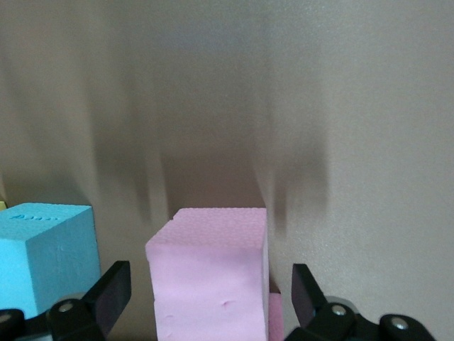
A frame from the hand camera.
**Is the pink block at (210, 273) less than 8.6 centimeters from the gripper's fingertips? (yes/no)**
Yes

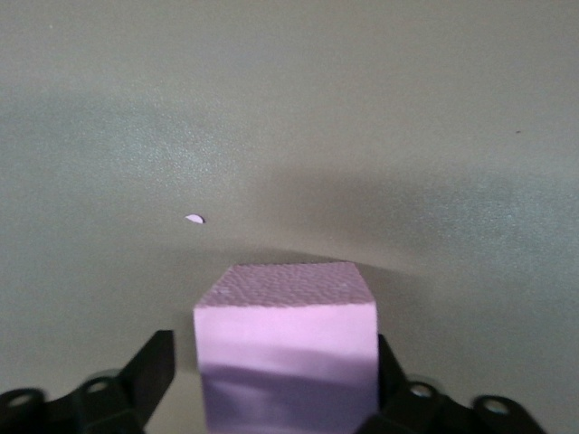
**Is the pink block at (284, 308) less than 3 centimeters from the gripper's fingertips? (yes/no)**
No

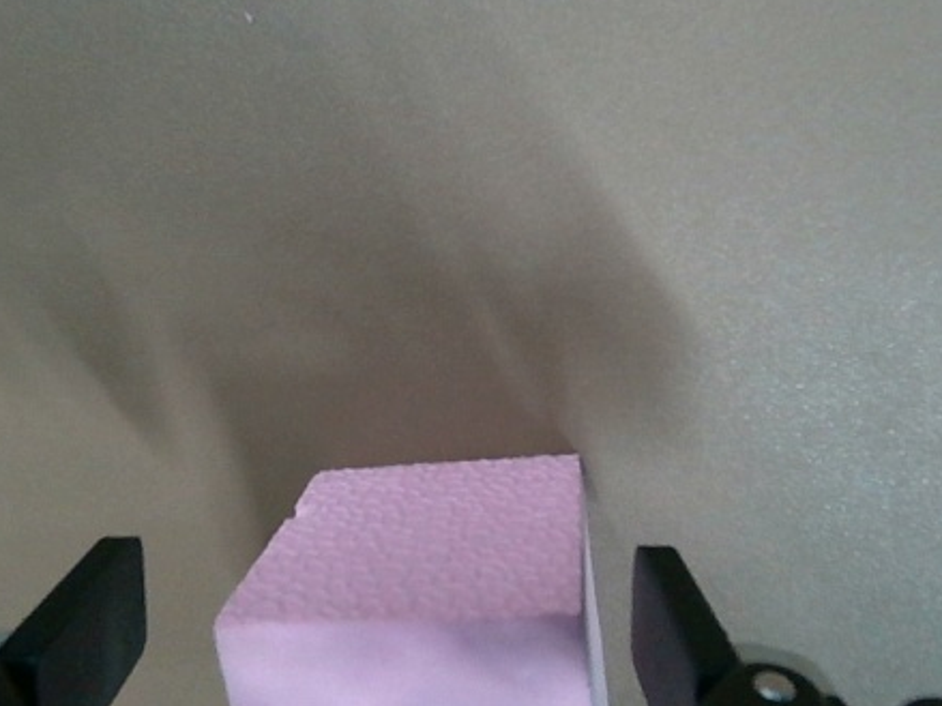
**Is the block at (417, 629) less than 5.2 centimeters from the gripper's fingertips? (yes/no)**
Yes

